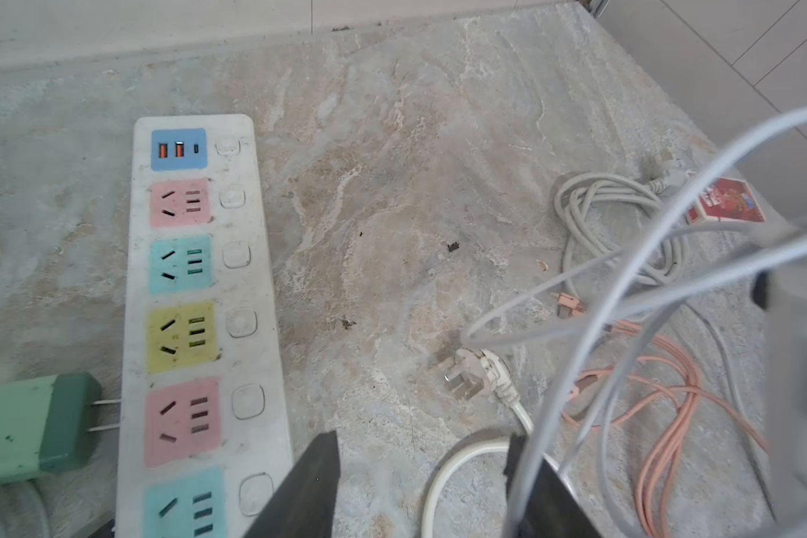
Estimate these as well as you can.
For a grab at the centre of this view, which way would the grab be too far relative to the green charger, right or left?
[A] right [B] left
A
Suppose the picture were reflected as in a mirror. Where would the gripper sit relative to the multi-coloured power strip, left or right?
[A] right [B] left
B
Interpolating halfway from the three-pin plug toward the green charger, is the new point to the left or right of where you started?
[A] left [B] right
A
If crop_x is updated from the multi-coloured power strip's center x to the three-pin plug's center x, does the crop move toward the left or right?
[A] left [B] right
B
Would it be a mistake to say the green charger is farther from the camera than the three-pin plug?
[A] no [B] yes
B
